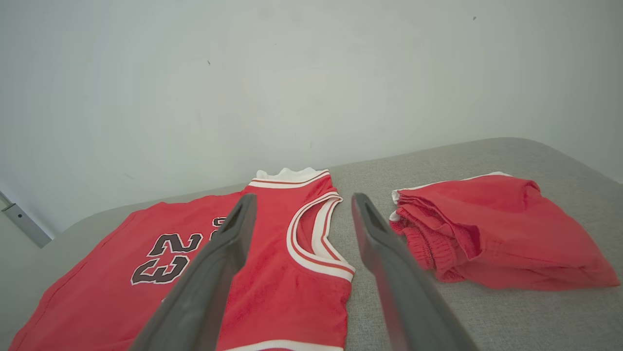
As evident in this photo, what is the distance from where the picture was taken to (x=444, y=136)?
0.556m

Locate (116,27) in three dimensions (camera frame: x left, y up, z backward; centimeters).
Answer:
(42.6, 32.2, -50.2)

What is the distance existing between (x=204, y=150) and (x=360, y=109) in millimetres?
413

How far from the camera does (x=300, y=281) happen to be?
235mm

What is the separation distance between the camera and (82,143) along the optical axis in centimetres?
65.0

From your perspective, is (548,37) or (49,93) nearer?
(548,37)

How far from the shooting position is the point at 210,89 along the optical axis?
55.0 cm

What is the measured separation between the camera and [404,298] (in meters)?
0.063

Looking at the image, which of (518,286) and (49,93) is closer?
(518,286)

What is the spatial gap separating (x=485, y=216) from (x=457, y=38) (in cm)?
42.5

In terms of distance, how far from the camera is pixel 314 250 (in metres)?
0.263

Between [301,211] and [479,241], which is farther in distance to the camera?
[301,211]

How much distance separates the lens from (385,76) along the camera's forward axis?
0.505 metres

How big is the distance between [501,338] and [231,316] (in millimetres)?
220

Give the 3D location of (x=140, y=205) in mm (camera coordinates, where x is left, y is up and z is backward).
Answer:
(388, -72, -538)

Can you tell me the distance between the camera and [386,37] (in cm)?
47.1

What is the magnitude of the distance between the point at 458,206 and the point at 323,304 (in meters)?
0.150
